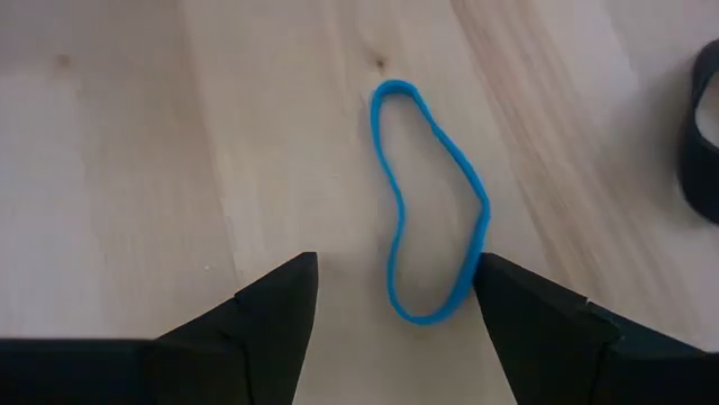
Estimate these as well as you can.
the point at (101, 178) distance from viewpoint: 13.0 centimeters
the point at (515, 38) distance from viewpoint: 12.0 centimeters
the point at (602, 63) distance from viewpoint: 11.6 centimeters
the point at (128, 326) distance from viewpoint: 12.0 centimeters
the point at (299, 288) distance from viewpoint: 8.5 centimeters
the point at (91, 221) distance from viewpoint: 12.8 centimeters
